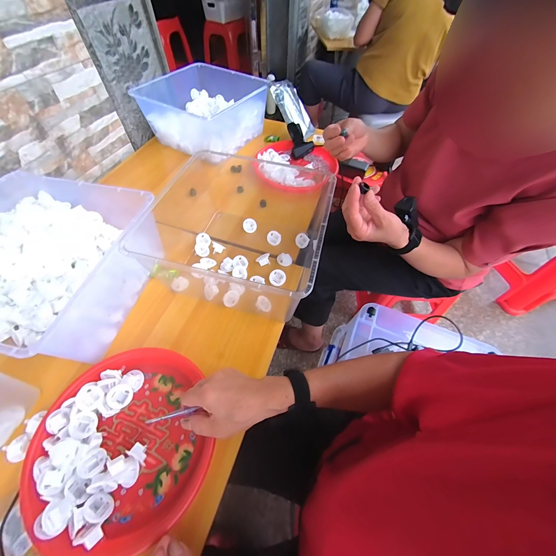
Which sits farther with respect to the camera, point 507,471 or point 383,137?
point 383,137

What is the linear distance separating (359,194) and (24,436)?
594mm

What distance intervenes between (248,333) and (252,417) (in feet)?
0.57

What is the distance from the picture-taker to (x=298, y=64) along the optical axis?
163.3 centimetres

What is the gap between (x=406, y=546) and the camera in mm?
167

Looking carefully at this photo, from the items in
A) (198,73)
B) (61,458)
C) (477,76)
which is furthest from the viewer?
(198,73)

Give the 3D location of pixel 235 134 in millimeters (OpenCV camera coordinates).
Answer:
(-124, -413, 713)

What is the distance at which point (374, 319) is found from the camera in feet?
2.40

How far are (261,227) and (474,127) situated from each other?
0.43 m

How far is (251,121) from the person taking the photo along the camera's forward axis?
2.454 ft

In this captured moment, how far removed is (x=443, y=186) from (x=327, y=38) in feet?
4.86

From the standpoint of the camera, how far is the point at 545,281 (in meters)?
0.97

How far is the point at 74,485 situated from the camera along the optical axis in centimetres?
31.9

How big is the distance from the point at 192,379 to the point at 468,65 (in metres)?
0.65

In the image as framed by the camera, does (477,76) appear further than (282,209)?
No

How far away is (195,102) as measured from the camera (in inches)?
32.48

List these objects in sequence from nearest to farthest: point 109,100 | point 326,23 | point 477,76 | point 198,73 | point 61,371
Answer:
point 477,76 < point 61,371 < point 109,100 < point 198,73 < point 326,23

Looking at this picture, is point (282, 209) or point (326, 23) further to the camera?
point (326, 23)

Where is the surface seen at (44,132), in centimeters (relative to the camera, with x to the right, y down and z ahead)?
(-51.9, -32.4, 54.8)

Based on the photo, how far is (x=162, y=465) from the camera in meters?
0.34

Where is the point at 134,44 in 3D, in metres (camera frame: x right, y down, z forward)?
(-0.384, -0.627, 0.662)

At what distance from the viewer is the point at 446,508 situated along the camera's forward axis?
16.0cm

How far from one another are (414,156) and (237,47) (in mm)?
1873
